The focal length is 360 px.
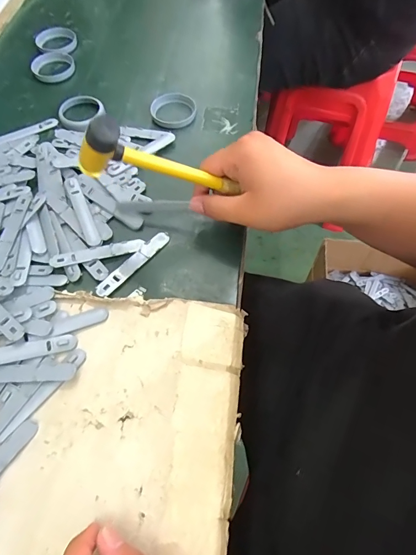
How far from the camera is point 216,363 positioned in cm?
32.4

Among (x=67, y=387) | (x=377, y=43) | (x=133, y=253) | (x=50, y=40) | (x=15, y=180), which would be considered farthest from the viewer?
(x=377, y=43)

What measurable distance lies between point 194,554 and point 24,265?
290 mm

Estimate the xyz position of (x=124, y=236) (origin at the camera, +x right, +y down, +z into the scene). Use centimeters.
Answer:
(-9.0, -4.3, 39.1)

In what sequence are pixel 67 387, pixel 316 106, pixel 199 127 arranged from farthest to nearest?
pixel 316 106 > pixel 199 127 > pixel 67 387

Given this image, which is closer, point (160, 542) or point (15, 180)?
point (160, 542)

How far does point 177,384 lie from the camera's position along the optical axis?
0.316 metres

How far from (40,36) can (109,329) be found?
49.8 cm

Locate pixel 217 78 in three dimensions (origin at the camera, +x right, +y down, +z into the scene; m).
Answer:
(0.013, -0.285, 0.522)

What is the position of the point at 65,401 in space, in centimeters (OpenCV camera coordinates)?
(-12.0, 10.4, 30.6)

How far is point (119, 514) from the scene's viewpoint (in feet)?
0.888

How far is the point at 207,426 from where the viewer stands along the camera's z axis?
29.7 centimetres

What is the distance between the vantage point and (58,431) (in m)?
0.295

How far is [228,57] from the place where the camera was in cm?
54.3

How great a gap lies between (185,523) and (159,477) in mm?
36

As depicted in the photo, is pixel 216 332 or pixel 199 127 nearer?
pixel 216 332

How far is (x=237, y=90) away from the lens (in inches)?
19.91

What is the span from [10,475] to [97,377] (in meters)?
0.094

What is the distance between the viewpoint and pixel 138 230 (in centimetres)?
39.6

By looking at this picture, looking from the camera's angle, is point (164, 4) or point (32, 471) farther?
point (164, 4)

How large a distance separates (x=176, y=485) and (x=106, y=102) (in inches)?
18.13

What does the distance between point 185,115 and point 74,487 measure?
1.417 ft

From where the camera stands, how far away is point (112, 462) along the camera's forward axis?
0.288 m
